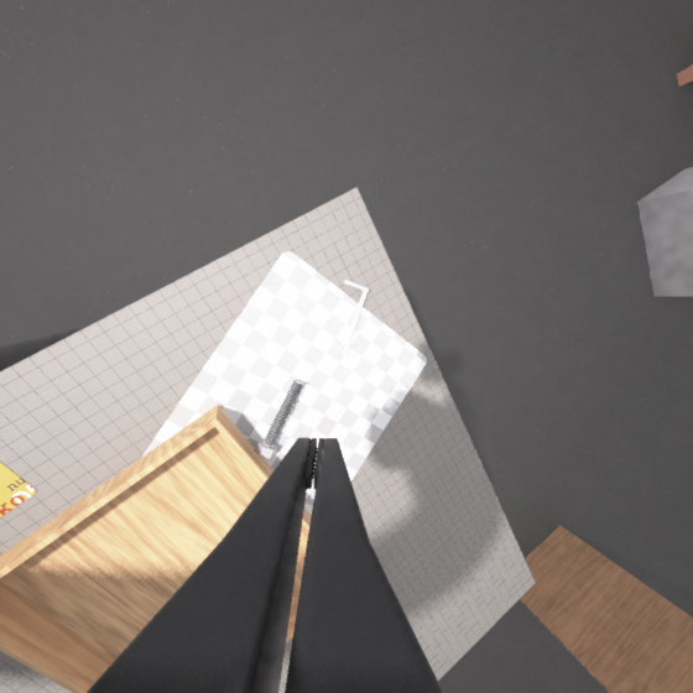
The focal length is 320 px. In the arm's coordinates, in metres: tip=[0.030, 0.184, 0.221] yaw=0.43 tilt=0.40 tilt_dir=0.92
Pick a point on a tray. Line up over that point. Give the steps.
Tray: pixel (128, 552)
Spot straight below the gripper: (260, 346)
Offset right in the image ≈ -0.124 m
Offset up in the image ≈ -0.183 m
Image right, in the arm's axes = (cos(yaw), sin(yaw)) = (cos(0.43), sin(0.43)) = (0.909, 0.417)
Image up, in the arm's axes = (-sin(yaw), cos(yaw)) = (-0.417, 0.909)
Move = offset right * image right + offset up * image up = -0.124 * (0.909, 0.417) + (-0.183) * (-0.417, 0.909) = (-0.036, -0.218) m
Target = tip + move = (0.030, 0.184) + (-0.036, -0.218) = (-0.006, -0.034) m
Length of the move = sqrt((-0.036)^2 + (-0.218)^2) = 0.221 m
Lined up already (within 0.02 m)? 0.221 >= 0.02, so no
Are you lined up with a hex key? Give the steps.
Hex key: pixel (358, 311)
Spot straight below the gripper: (260, 346)
Offset right in the image ≈ 0.099 m
Offset up in the image ≈ 0.033 m
Image right, in the arm's axes = (cos(yaw), sin(yaw)) = (cos(0.43), sin(0.43)) = (0.909, 0.417)
Image up, in the arm's axes = (-sin(yaw), cos(yaw)) = (-0.417, 0.909)
Move = offset right * image right + offset up * image up = 0.099 * (0.909, 0.417) + 0.033 * (-0.417, 0.909) = (0.076, 0.071) m
Target = tip + move = (0.030, 0.184) + (0.076, 0.071) = (0.106, 0.255) m
Length of the move = sqrt(0.076^2 + 0.071^2) = 0.104 m
Lined up (within 0.02 m)? 0.104 >= 0.02, so no
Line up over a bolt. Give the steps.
Bolt: pixel (267, 442)
Spot straight below the gripper: (260, 346)
Offset right in the image ≈ 0.002 m
Offset up in the image ≈ -0.091 m
Image right, in the arm's axes = (cos(yaw), sin(yaw)) = (cos(0.43), sin(0.43)) = (0.909, 0.417)
Image up, in the arm's axes = (-sin(yaw), cos(yaw)) = (-0.417, 0.909)
Move = offset right * image right + offset up * image up = 0.002 * (0.909, 0.417) + (-0.091) * (-0.417, 0.909) = (0.040, -0.082) m
Target = tip + move = (0.030, 0.184) + (0.040, -0.082) = (0.070, 0.102) m
Length of the move = sqrt(0.040^2 + (-0.082)^2) = 0.091 m
Lined up already (within 0.02 m)? 0.091 >= 0.02, so no
